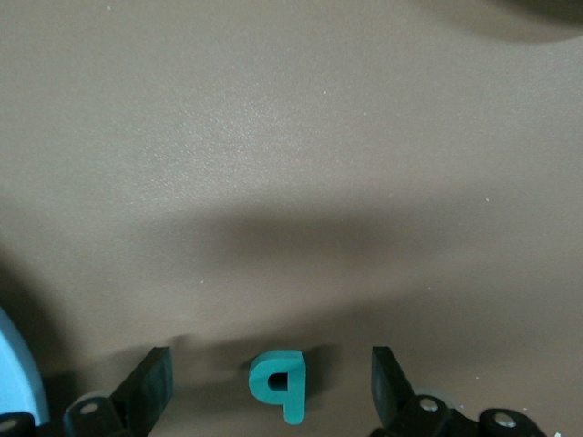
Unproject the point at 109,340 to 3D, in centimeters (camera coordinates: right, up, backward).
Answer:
(-8.2, -5.2, -15.6)

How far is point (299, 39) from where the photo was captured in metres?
0.15

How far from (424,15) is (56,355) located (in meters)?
0.22

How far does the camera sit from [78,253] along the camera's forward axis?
0.15 meters

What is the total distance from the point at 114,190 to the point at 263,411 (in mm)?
121

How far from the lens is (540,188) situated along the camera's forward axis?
16.2cm

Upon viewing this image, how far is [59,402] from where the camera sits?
0.16m

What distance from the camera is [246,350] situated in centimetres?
16.1

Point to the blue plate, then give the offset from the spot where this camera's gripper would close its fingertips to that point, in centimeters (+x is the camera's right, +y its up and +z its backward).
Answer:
(14, 373), offset (-9.3, 0.6, 3.4)

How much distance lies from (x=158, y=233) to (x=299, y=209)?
0.06 m

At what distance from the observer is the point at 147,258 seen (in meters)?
0.15

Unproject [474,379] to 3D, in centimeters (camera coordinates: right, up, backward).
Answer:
(8.6, -7.5, -16.8)

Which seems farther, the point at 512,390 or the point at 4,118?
the point at 512,390

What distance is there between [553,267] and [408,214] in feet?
0.25

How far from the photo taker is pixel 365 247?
16.0cm

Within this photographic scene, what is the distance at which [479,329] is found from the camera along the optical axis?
16.6 cm

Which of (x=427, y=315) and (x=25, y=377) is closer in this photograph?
(x=25, y=377)

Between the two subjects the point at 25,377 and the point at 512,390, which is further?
the point at 512,390
